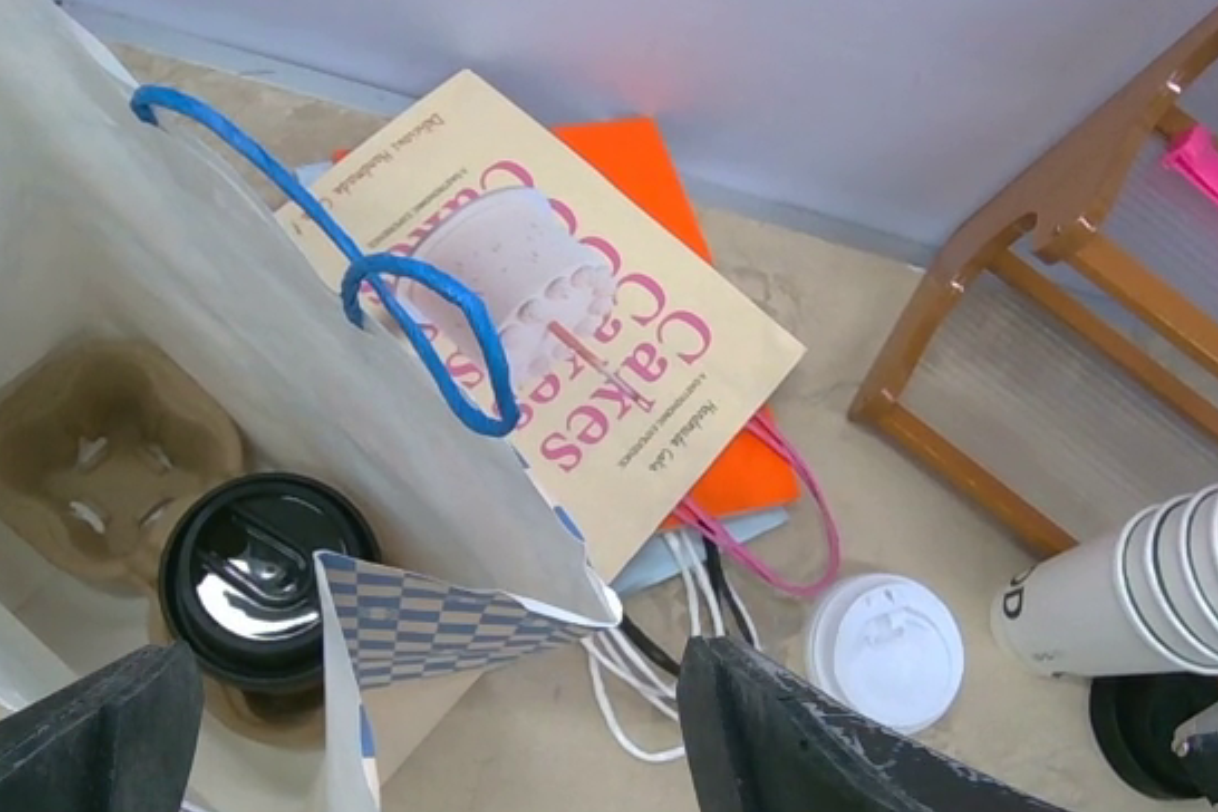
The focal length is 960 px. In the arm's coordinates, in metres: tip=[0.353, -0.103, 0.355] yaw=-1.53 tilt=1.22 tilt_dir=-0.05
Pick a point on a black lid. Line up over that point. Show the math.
Black lid: pixel (239, 598)
Where the gripper would land: (384, 725)
Offset right in the picture ≈ -0.039 m
Offset up in the picture ≈ 0.068 m
Picture right, in the arm's axes = (cos(yaw), sin(yaw)) = (cos(-1.53), sin(-1.53)) = (0.041, -0.999)
Picture up, in the arm's axes = (-sin(yaw), cos(yaw)) = (0.999, 0.041)
Move = offset right × picture right + offset up × picture up = -0.039 × (0.041, -0.999) + 0.068 × (0.999, 0.041) = (0.066, 0.042) m
Goal = tip + move = (0.353, -0.103) + (0.066, 0.042) = (0.419, -0.061) m
Length of the move = √(0.066² + 0.042²) = 0.078 m
Lined up to begin with (within 0.02 m)? 0.078 ≥ 0.02, so no
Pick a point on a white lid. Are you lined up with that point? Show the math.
White lid: pixel (884, 639)
Where the gripper would land: (384, 725)
Offset right in the picture ≈ 0.299 m
Offset up in the picture ≈ 0.088 m
Picture right, in the arm's axes = (cos(yaw), sin(yaw)) = (cos(-1.53), sin(-1.53)) = (0.041, -0.999)
Picture up, in the arm's axes = (-sin(yaw), cos(yaw)) = (0.999, 0.041)
Move = offset right × picture right + offset up × picture up = 0.299 × (0.041, -0.999) + 0.088 × (0.999, 0.041) = (0.100, -0.295) m
Goal = tip + move = (0.353, -0.103) + (0.100, -0.295) = (0.453, -0.398) m
Length of the move = √(0.100² + (-0.295)²) = 0.311 m
Lined up (within 0.02 m)? 0.311 ≥ 0.02, so no
